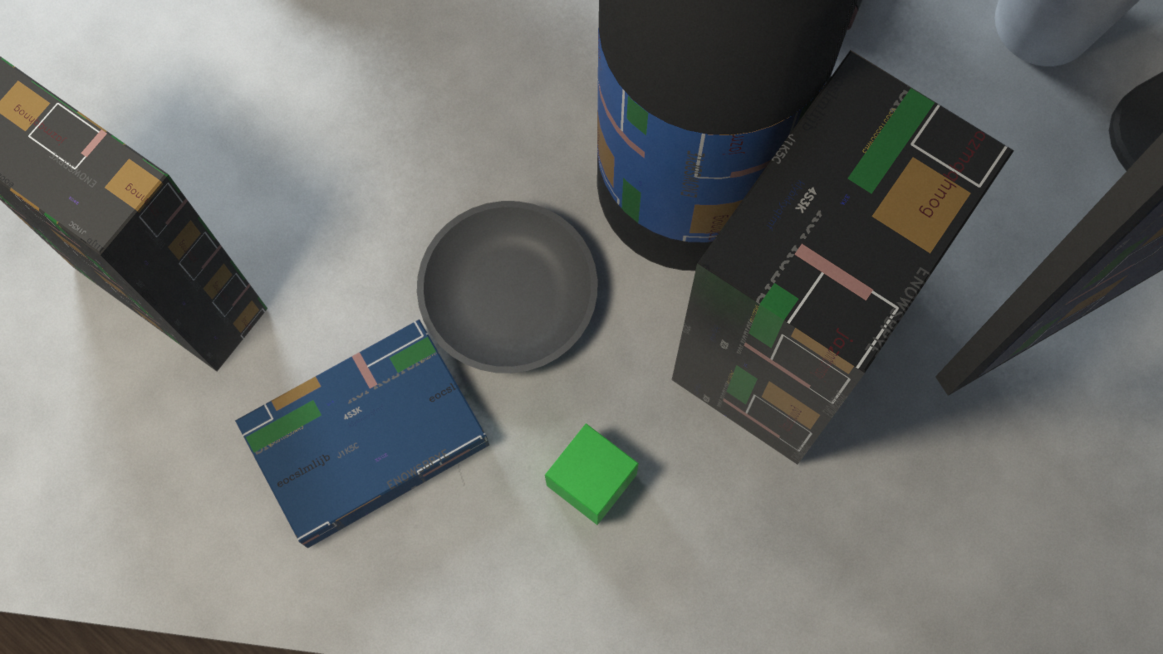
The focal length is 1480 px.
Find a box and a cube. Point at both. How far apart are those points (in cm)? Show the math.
Box: pixel (361, 433), depth ~ 62.8 cm
Cube: pixel (591, 474), depth ~ 61.6 cm
Offset across the image ~ 9.9 cm
Depth offset = 62.8 - 61.6 = 1.2 cm
Straight-line distance = sqrt(offset across the image**2 + depth offset**2) = sqrt(9.9**2 + 1.2**2) = 10.0 cm
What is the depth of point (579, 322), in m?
0.65
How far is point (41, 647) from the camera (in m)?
1.25
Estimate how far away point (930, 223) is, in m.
0.50
